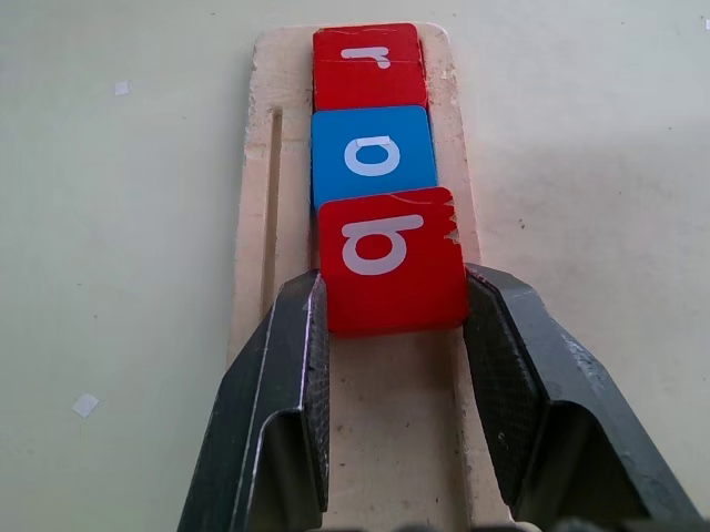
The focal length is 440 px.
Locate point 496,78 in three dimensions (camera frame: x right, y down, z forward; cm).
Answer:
(4.9, -6.3, 14.6)

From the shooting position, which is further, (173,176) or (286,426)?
(173,176)

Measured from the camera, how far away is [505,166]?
132 mm

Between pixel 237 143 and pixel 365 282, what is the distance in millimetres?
75

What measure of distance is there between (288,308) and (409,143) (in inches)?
2.32

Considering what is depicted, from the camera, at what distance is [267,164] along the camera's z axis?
0.417 feet

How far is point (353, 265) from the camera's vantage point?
0.096 m

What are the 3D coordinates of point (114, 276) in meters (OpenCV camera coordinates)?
(-0.067, 0.003, 0.125)

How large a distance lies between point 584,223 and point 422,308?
6.5 cm

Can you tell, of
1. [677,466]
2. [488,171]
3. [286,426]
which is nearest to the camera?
[286,426]

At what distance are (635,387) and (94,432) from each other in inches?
5.27

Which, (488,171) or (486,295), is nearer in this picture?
(486,295)

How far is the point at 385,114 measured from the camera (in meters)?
0.117

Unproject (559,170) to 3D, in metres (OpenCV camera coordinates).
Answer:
(0.063, -0.029, 0.131)

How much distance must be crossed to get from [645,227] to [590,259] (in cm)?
2.0

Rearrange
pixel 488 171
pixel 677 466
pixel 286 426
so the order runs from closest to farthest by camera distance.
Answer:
1. pixel 286 426
2. pixel 677 466
3. pixel 488 171

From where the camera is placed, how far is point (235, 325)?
0.360 feet

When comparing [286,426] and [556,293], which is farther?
[556,293]

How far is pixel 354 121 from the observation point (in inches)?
4.56

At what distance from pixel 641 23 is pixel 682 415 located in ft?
0.441

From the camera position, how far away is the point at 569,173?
13.0 cm

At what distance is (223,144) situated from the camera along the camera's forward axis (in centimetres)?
14.1

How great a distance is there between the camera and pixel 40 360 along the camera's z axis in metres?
0.117
